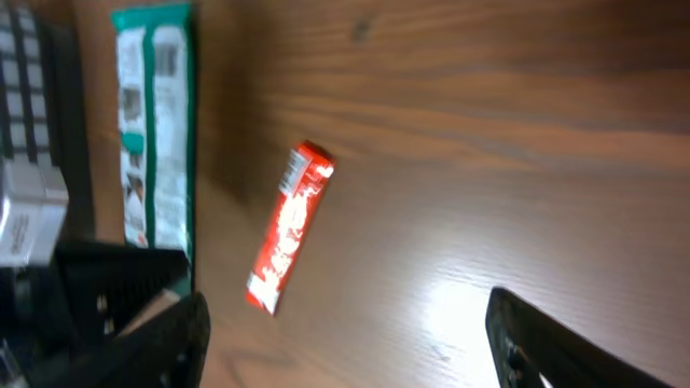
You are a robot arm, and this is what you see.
### Sweeping the mint wipes pack away from the barcode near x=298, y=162 means moving it which way in the image, right or left?
left

### To slide the barcode horizontally in the image until it touches the mint wipes pack, which way does the barcode move, right or left?
left

